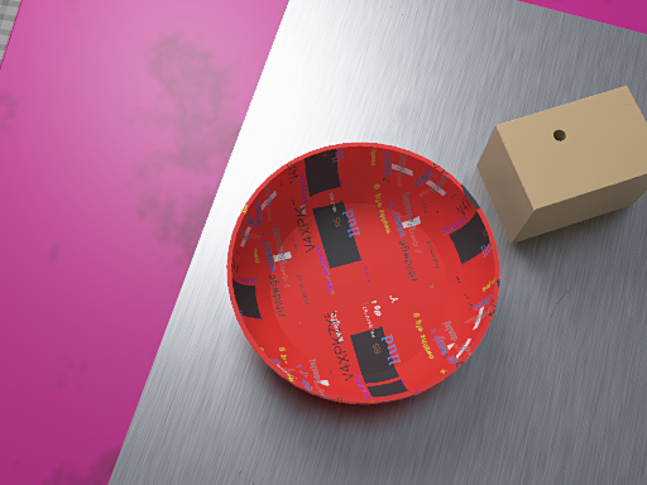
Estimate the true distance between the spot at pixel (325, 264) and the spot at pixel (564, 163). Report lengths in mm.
135 millimetres

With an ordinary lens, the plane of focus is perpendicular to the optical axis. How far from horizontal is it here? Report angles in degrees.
19 deg

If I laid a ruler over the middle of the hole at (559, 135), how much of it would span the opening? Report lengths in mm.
7 millimetres

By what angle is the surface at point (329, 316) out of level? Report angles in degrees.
0 deg

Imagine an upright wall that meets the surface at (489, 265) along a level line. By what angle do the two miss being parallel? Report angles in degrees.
9 deg

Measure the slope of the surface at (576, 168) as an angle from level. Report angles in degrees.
0 deg

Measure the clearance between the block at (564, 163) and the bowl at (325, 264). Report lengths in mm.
21 millimetres

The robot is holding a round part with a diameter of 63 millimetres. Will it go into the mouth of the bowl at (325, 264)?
yes

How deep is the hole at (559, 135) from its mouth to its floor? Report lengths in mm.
9 millimetres

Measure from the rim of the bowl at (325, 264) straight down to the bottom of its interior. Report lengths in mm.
35 millimetres

